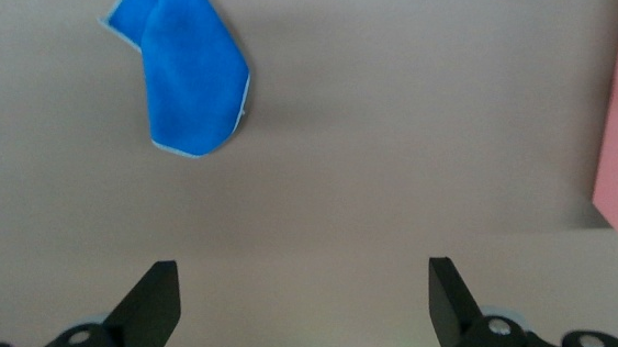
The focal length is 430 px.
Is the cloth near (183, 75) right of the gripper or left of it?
left
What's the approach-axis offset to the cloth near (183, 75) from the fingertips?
35.2 cm
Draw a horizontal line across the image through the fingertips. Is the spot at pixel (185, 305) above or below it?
below
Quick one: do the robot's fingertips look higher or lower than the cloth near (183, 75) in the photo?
lower
